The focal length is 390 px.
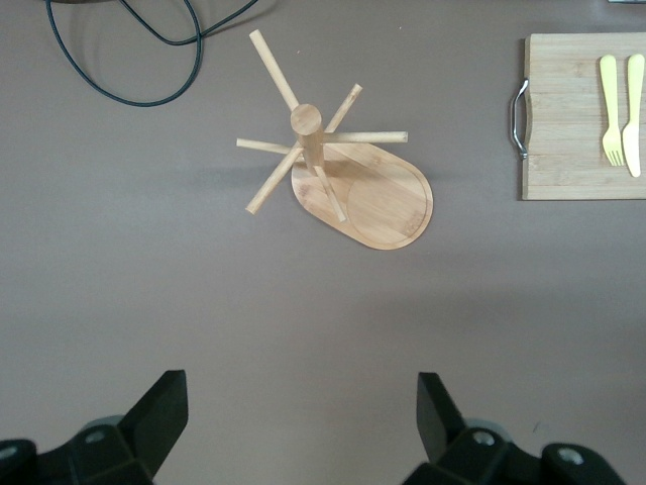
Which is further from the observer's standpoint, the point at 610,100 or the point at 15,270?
the point at 15,270

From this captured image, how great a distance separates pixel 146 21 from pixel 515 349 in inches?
29.48

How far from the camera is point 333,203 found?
453mm

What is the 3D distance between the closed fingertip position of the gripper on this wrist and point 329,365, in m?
0.461

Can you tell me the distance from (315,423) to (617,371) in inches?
18.91

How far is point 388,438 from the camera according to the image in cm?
61.5

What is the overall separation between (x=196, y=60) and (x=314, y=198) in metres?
0.271

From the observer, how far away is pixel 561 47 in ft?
1.845

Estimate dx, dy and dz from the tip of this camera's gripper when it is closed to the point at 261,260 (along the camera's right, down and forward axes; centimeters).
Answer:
(-8.8, -4.2, 43.4)

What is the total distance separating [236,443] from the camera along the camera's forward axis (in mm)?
616

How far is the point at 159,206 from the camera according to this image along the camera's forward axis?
0.594 m

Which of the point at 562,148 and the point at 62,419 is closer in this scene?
the point at 562,148

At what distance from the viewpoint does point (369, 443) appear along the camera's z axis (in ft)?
2.020

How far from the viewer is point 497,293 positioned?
1.969ft

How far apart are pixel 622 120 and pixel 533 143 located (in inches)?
5.15

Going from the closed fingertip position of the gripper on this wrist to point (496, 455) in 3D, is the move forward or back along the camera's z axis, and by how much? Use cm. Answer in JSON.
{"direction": "back", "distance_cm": 6.7}

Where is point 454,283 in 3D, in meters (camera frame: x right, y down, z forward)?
(0.197, 0.056, 0.600)

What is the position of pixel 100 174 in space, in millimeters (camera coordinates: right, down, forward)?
(-343, -110, 591)

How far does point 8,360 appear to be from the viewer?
0.608 metres

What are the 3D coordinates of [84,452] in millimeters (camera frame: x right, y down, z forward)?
(-63, 53, 100)

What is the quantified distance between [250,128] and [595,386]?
66.7 centimetres

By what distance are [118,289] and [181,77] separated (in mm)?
336

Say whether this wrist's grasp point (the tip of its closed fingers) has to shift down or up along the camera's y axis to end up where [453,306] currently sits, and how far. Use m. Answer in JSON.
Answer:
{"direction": "down", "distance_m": 0.030}

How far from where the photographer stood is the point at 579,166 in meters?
0.572
